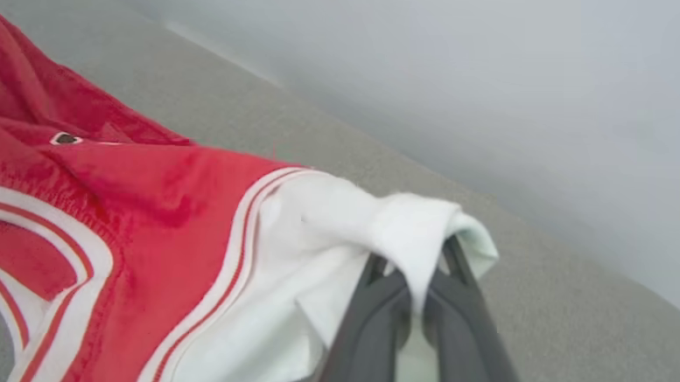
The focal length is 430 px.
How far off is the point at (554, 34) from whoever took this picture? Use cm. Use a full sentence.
From the viewpoint of this photo, the point at (554, 34) is 43.6 centimeters away.

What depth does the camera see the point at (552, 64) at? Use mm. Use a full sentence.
The range from the camera to the point at (552, 64) is 458 millimeters.

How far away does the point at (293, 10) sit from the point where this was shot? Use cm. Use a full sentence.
Looking through the camera, the point at (293, 10) is about 63.4 centimeters away.

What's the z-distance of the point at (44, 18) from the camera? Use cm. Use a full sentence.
From the viewpoint of this photo, the point at (44, 18) is 53.3 centimeters away.

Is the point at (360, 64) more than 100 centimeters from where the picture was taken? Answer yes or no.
No

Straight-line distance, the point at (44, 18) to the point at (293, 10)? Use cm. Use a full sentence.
The real-world distance between the point at (44, 18) and the point at (293, 10) is approximately 29.2 centimeters.

